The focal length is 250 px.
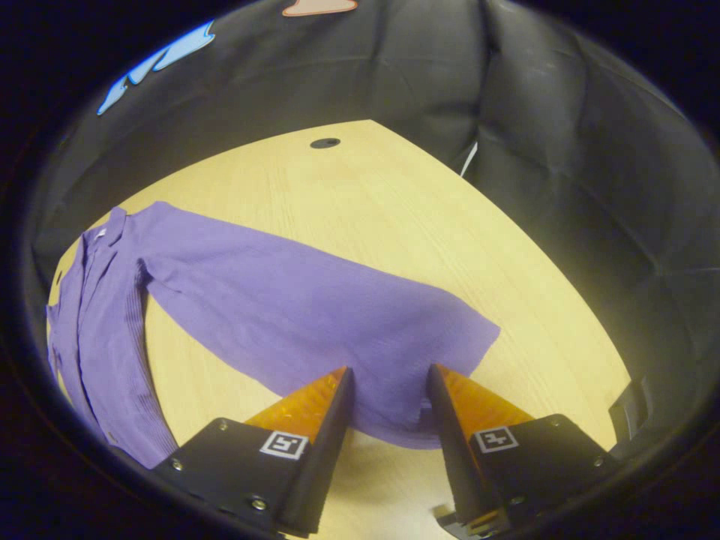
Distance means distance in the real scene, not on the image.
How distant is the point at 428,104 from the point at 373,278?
580mm

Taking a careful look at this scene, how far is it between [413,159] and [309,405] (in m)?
0.374

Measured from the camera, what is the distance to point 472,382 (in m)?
0.107

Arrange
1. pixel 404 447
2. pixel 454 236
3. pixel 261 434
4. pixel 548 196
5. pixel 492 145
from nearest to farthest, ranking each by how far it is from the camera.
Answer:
pixel 261 434 → pixel 404 447 → pixel 454 236 → pixel 548 196 → pixel 492 145

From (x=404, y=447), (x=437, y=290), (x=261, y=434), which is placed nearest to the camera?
(x=261, y=434)

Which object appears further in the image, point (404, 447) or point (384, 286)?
point (384, 286)

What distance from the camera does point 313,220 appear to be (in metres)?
0.250

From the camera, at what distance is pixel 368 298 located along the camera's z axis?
18.2cm

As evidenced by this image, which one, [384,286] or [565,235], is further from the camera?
[565,235]

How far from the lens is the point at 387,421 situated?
0.122m

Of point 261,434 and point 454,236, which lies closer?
point 261,434

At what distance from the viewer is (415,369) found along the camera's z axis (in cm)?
14.6

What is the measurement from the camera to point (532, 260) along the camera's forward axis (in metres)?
0.198

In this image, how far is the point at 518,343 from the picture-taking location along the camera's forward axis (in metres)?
0.148

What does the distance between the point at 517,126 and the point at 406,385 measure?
1.950 ft

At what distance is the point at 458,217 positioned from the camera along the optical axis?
241 mm

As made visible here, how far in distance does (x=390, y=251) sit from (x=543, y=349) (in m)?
0.166

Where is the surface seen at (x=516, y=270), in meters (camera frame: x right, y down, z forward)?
(0.146, -0.001, 0.192)

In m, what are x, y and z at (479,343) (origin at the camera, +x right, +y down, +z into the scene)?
(0.087, 0.061, 0.153)

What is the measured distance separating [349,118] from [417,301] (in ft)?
1.943

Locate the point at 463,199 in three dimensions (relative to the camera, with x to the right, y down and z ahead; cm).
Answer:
(12.5, -9.8, 26.2)

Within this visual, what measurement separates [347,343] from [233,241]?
170 millimetres

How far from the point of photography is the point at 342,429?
3.96 inches
